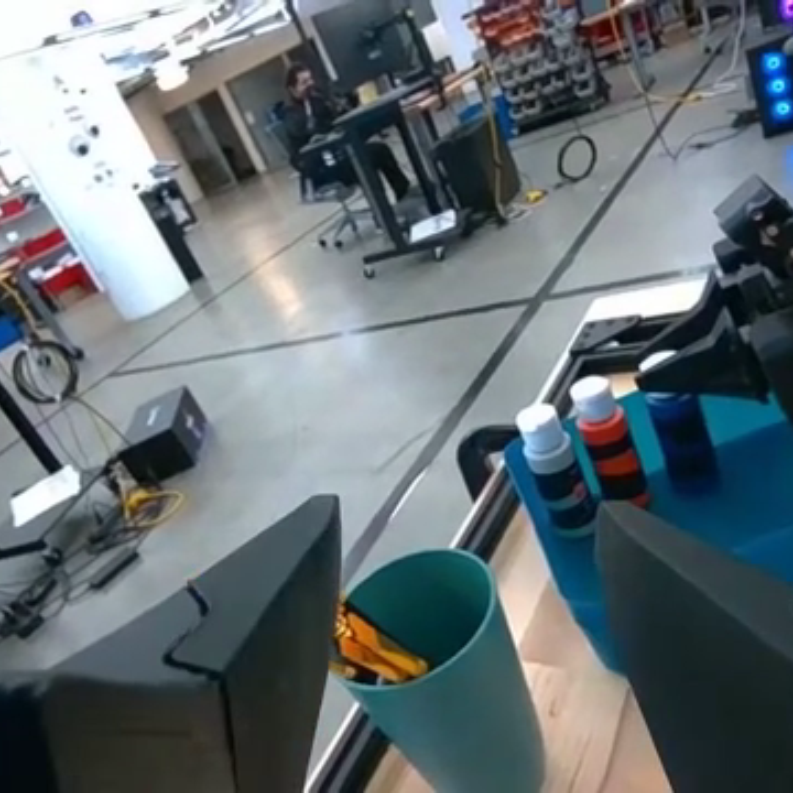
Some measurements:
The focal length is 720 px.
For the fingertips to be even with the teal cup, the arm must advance 146 millimetres.
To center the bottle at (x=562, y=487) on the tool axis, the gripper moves 96 millimetres to the right and 166 millimetres down.
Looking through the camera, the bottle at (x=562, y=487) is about 488 millimetres away.
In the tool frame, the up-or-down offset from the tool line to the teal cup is 177 millimetres down.
